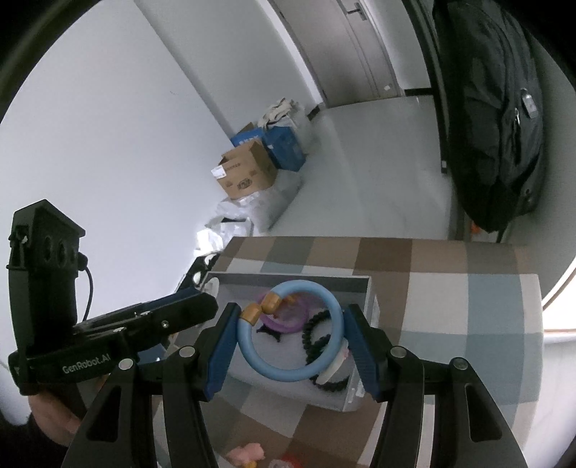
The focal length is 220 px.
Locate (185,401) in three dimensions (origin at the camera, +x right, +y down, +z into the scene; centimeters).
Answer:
(-3.3, 4.6, 5.0)

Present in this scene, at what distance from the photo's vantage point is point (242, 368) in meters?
0.210

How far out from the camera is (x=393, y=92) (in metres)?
1.625

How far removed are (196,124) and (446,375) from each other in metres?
1.317

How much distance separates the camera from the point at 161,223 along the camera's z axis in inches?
36.39

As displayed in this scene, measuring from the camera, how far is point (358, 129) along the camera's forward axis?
4.700 ft

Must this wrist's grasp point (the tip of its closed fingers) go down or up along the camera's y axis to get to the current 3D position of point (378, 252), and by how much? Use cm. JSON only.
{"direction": "up", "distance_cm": 3.4}

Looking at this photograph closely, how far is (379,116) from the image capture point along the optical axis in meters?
1.465

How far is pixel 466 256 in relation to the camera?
179 millimetres

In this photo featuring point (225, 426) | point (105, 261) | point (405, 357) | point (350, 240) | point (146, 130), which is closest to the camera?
point (405, 357)

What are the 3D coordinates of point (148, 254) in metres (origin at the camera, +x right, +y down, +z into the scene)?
(-0.681, 0.021, 0.876)

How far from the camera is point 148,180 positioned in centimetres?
83.8

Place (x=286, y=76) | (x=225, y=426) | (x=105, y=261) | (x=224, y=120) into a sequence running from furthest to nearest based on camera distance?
(x=286, y=76) > (x=224, y=120) > (x=105, y=261) > (x=225, y=426)

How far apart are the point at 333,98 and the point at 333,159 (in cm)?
129.3

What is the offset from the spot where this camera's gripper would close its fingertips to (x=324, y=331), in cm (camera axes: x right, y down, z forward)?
(2.9, 4.2, 7.6)

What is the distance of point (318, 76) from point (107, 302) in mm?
2570

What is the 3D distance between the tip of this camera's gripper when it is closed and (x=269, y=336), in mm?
115

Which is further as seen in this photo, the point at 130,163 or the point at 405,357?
the point at 130,163

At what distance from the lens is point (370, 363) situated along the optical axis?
0.243 feet

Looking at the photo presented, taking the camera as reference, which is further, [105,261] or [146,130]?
[146,130]

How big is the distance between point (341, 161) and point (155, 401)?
4.366ft

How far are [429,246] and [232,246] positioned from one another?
11.63 inches

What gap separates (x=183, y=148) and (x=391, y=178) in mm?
1047

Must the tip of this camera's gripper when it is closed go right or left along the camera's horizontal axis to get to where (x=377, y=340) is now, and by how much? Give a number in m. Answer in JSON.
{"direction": "right", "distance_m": 0.034}

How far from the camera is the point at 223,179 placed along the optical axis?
3.509 feet

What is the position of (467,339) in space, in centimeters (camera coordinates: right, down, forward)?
(14.7, 7.6, 13.5)

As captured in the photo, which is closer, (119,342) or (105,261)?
(119,342)
